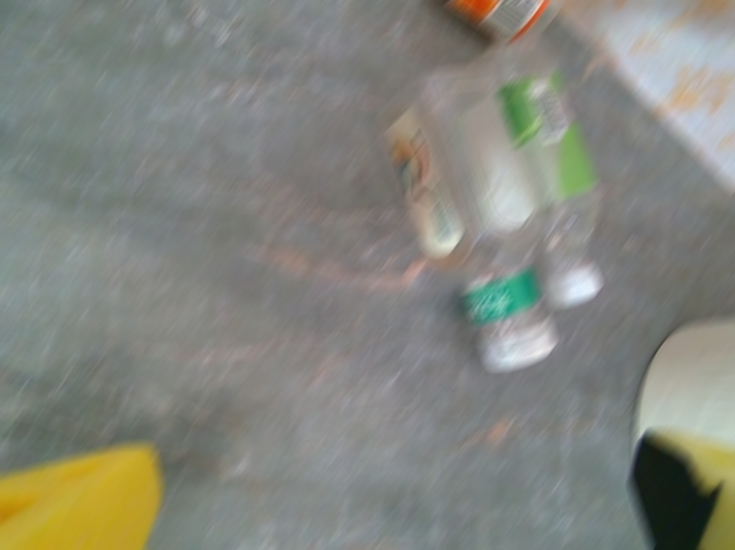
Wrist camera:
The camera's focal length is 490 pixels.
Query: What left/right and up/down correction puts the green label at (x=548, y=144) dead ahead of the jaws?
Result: Right: 0.088 m, then up: 0.021 m
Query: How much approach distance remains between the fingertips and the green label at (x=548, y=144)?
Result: 0.217 m
